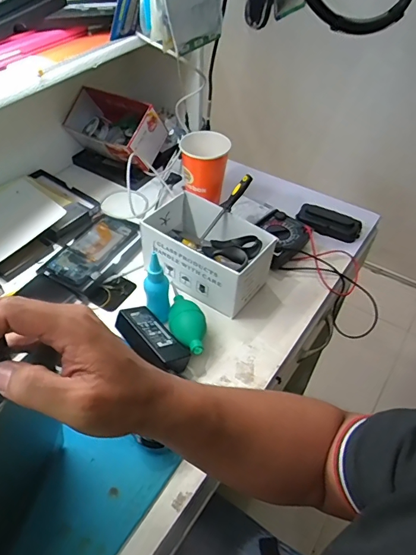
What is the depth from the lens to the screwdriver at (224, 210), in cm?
61.6
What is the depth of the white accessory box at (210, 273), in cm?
62.8
